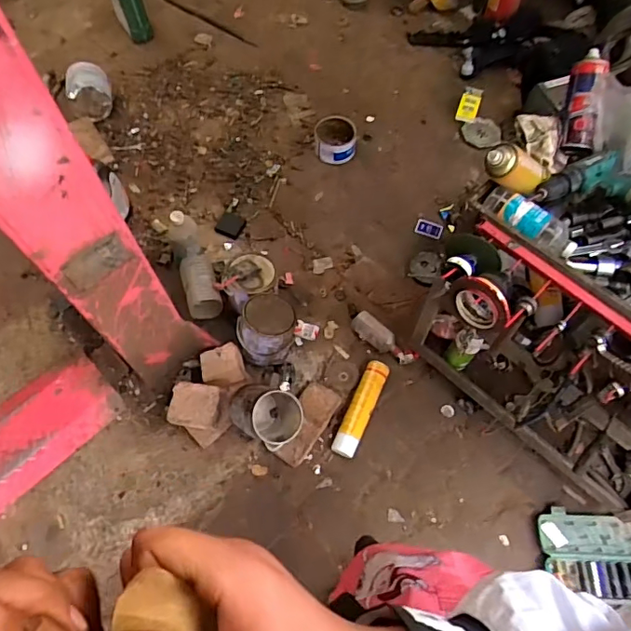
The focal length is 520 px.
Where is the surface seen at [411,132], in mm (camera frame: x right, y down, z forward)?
(353, -669, 1891)

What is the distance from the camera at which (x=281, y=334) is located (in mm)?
1436

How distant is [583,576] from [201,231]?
1497 millimetres

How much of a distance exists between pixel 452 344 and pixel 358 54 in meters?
1.33

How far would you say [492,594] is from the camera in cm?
30.0

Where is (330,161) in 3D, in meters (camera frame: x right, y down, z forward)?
(0.055, -0.552, 1.853)

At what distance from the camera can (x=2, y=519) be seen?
1.37 m

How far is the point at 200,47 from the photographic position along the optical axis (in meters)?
2.15

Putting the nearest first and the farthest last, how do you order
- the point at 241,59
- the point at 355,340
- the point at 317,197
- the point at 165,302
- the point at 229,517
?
the point at 165,302
the point at 229,517
the point at 355,340
the point at 317,197
the point at 241,59

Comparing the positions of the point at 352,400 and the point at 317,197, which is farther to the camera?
the point at 317,197

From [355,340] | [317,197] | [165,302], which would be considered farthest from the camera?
[317,197]

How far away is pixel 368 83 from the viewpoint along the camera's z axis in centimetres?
201.6

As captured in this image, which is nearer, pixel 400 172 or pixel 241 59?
pixel 400 172

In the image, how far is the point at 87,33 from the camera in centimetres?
221.5

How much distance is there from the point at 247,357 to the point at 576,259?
944mm

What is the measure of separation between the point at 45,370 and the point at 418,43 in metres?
1.83

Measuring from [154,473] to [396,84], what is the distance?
1629mm

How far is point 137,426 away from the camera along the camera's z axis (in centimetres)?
147.4

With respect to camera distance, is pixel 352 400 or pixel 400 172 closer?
pixel 352 400

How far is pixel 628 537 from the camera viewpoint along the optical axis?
1.31 meters

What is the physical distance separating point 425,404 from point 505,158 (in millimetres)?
829

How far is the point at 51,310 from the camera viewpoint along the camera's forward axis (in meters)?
1.66

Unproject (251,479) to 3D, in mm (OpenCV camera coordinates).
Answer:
(-175, 452, 1422)
